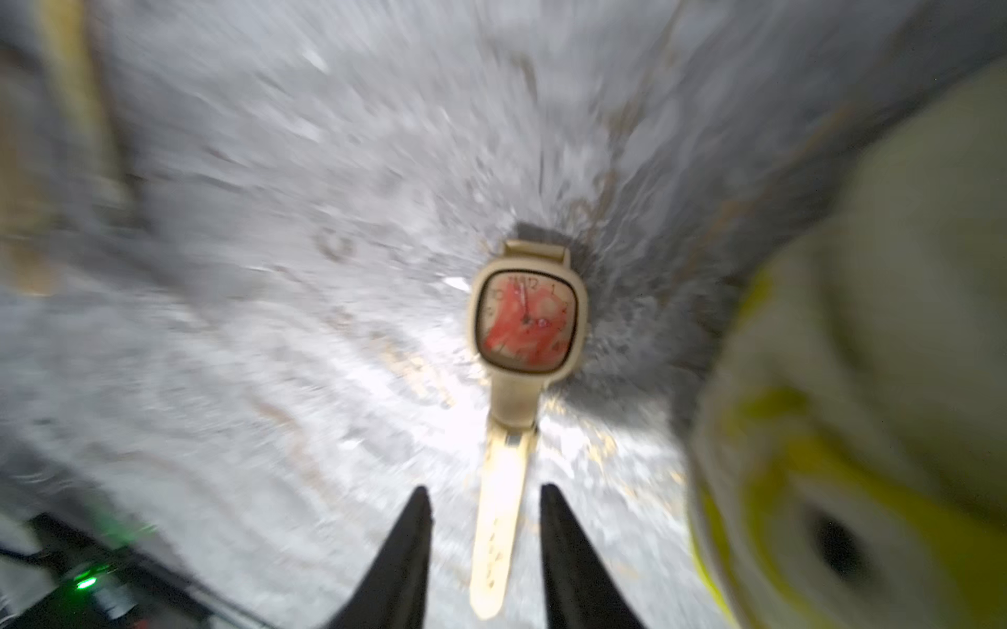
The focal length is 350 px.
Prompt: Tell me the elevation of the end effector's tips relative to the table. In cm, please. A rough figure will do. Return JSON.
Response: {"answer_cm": 3}

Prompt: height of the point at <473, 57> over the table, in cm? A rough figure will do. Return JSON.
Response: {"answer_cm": 0}

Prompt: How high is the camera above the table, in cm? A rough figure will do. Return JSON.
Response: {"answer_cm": 10}

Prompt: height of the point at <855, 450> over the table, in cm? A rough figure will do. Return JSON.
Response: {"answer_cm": 5}

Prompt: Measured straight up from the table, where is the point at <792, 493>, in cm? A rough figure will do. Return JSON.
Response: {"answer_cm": 4}

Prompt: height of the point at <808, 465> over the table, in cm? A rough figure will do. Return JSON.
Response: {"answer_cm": 4}

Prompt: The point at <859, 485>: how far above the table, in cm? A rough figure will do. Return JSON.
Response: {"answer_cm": 5}

